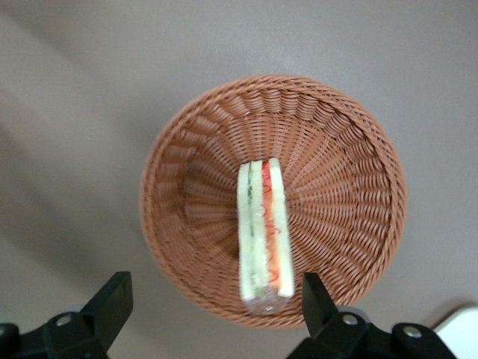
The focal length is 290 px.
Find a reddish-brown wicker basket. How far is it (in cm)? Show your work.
Location: (344, 182)
Opposite edges: (151, 250), (393, 150)
Span in pixels = sqrt((393 - 151)^2 + (250 - 150)^2) = 262 px
Physical span ≈ 28.9 cm
Depth = focal length * physical span / span in pixels = 290 * 28.9 / 262 = 32.0 cm
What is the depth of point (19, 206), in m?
0.396
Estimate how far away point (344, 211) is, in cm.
35.6
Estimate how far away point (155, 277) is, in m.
0.406
